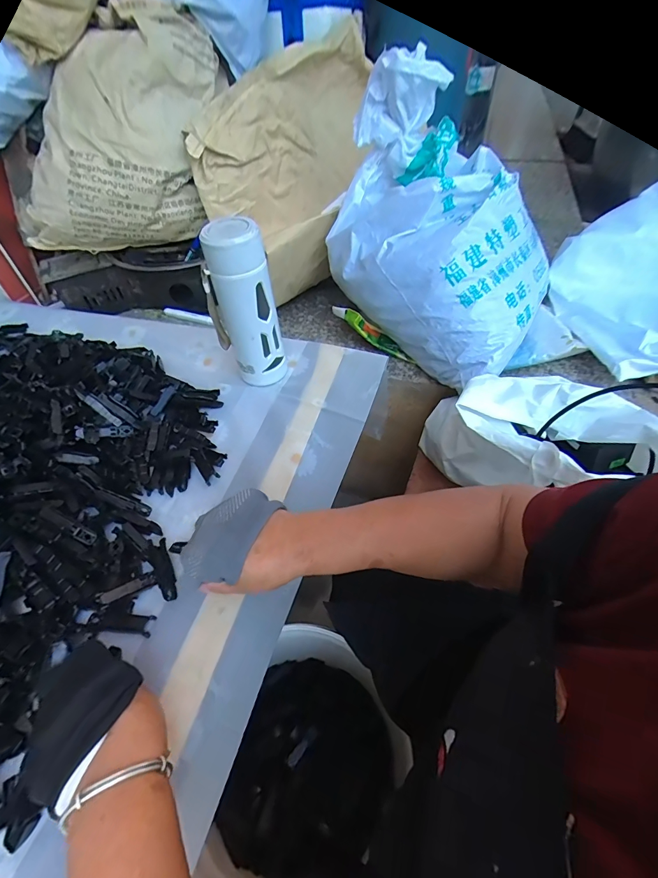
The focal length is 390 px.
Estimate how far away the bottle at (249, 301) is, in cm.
51.2
